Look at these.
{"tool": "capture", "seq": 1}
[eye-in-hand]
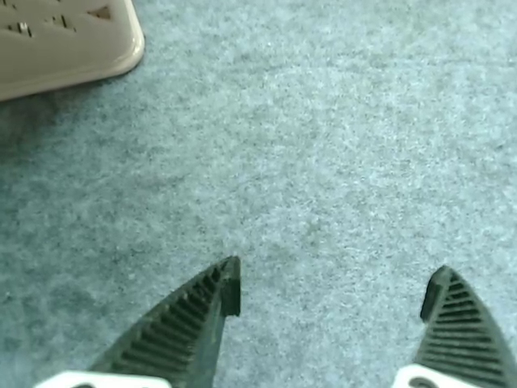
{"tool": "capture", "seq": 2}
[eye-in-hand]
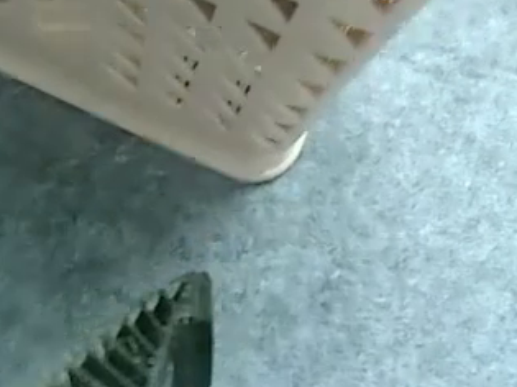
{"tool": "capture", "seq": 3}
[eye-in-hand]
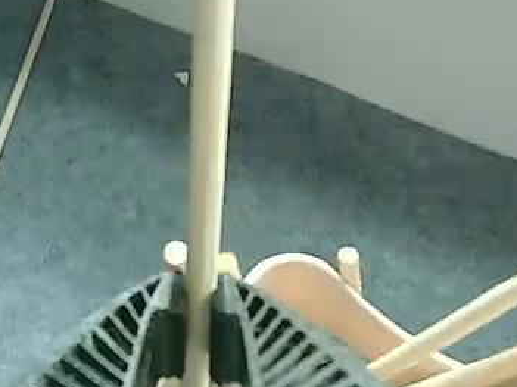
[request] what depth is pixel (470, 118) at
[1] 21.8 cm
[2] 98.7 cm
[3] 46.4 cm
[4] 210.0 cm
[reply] 3
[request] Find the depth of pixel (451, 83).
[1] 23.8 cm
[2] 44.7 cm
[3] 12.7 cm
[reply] 2
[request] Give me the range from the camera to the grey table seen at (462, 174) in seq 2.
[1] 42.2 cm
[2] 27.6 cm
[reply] 2
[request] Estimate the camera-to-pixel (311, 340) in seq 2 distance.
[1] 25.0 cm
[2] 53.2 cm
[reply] 1
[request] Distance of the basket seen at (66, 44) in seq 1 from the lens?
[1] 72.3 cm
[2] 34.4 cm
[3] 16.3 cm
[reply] 3
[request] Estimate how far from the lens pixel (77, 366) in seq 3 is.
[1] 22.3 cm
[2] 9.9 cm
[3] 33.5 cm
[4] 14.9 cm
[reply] 2
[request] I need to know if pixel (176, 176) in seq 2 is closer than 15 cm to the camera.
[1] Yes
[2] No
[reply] 2
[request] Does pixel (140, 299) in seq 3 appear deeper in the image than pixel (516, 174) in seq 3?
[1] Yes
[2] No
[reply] 2
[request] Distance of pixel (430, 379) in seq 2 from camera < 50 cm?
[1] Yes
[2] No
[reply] 1
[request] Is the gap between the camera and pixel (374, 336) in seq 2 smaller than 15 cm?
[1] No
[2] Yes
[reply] 1
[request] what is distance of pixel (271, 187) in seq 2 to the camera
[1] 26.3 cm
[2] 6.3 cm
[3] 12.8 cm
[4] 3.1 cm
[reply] 1
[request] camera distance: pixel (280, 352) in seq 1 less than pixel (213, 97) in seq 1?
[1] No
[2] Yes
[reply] 2
